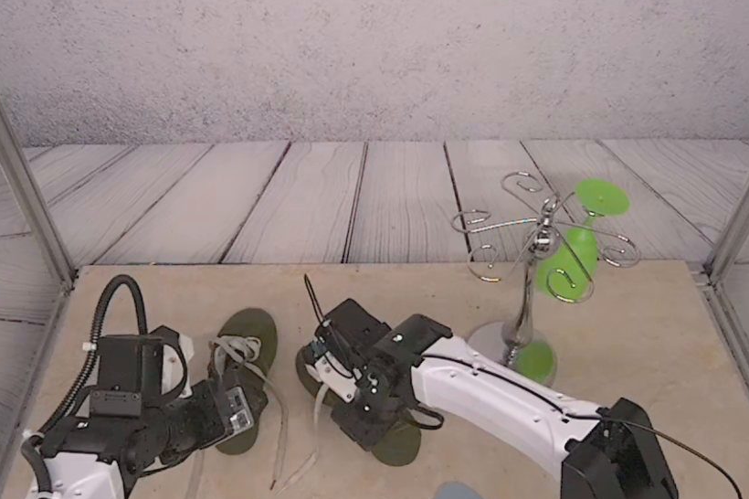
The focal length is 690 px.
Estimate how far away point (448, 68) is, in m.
0.992
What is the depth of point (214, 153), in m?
1.098
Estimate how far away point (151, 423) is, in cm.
68.1
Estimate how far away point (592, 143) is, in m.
1.087
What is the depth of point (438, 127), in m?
1.066
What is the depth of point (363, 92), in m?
1.022
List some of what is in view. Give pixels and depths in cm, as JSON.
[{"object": "chrome metal stand", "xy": [533, 227], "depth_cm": 88.3}]
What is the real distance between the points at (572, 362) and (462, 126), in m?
0.412
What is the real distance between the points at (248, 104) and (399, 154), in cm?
24.8
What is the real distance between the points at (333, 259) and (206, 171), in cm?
27.6
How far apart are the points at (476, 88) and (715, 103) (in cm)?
36.1
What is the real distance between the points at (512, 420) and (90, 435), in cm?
36.5
